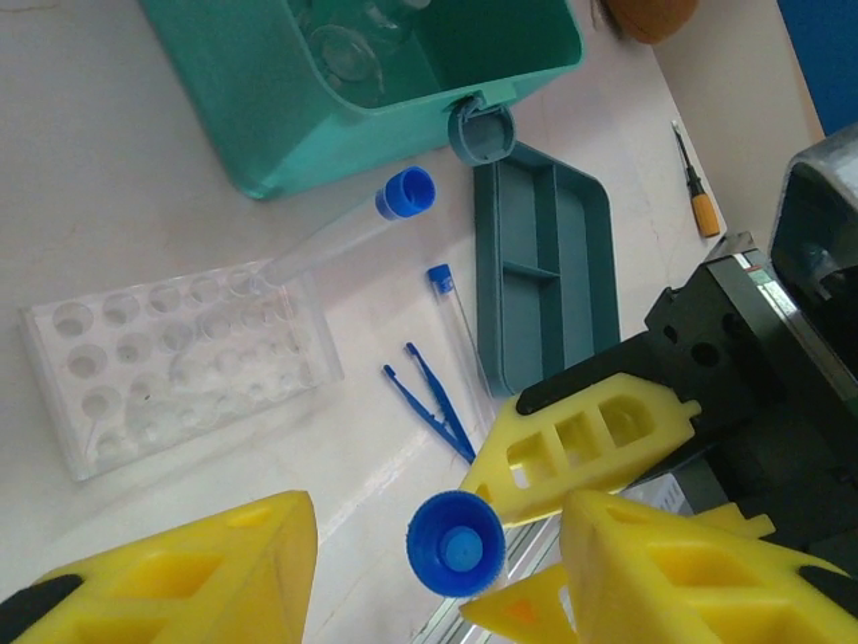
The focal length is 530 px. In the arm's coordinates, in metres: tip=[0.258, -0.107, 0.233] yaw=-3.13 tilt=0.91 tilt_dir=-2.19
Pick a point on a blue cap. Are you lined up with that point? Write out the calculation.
Blue cap: at (453, 542)
Where the gripper would land if lowered vertically: (438, 517)
Offset right in the picture ≈ 0.000 m
Offset up in the picture ≈ -0.003 m
Picture right, in the arm's axes = (cos(yaw), sin(yaw)) = (cos(-3.13), sin(-3.13)) = (-1.000, -0.012)
Picture up, in the arm's axes = (-sin(yaw), cos(yaw)) = (0.012, -1.000)
Move = offset right × picture right + offset up × picture up = 0.000 × (-1.000, -0.012) + (-0.003) × (0.012, -1.000) = (0.000, 0.003) m
Target = tip + move = (0.258, -0.107) + (0.000, 0.003) = (0.258, -0.104) m
Distance to move = √(0.000² + 0.003²) = 0.003 m
Lined up (within 0.02 m)? 0.003 < 0.02, so yes
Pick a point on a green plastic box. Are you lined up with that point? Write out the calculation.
Green plastic box: at (284, 134)
Where the gripper would land if lowered vertically: (438, 517)
Offset right in the picture ≈ 0.016 m (measured parallel to the ground, though from here the point appears left of the landing spot)
Offset up in the picture ≈ 0.159 m
Picture right, in the arm's axes = (cos(yaw), sin(yaw)) = (cos(-3.13), sin(-3.13)) = (-1.000, -0.012)
Picture up, in the arm's axes = (-sin(yaw), cos(yaw)) = (0.012, -1.000)
Move = offset right × picture right + offset up × picture up = 0.016 × (-1.000, -0.012) + 0.159 × (0.012, -1.000) = (-0.014, -0.159) m
Target = tip + move = (0.258, -0.107) + (-0.014, -0.159) = (0.244, -0.266) m
Distance to move = √((-0.014)² + (-0.159)²) = 0.160 m
Lined up (within 0.02 m)? 0.160 ≥ 0.02, so no
